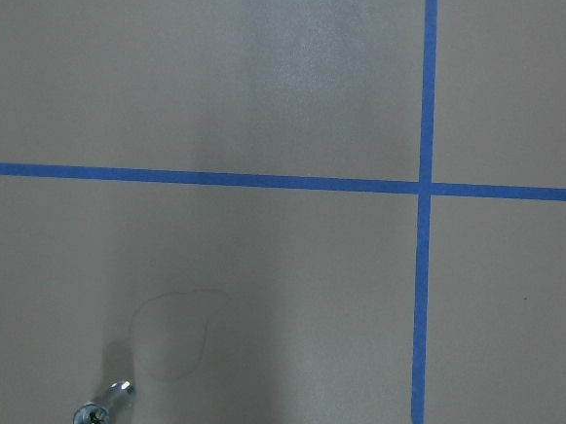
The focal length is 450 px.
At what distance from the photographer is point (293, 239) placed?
36.1 centimetres

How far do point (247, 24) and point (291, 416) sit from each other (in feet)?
1.047

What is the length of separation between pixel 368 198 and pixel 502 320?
143 mm

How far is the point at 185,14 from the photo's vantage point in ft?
1.223

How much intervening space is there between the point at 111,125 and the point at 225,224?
0.406ft

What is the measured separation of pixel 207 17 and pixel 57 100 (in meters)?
0.141

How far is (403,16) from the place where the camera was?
1.209 feet

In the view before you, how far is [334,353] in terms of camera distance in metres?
0.356

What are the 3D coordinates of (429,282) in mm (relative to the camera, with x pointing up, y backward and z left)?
(-56, -357, -117)

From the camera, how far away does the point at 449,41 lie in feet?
1.202

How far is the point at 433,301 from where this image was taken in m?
0.356

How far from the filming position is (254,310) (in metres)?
0.359

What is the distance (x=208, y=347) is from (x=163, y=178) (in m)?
0.141

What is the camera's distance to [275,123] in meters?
0.366

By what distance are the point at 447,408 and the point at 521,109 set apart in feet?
0.813

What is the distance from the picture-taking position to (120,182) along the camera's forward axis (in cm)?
36.7

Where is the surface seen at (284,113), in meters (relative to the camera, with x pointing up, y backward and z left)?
(0.081, -0.367, -0.002)

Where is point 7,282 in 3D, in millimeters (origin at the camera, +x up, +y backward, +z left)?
(-57, -364, 222)
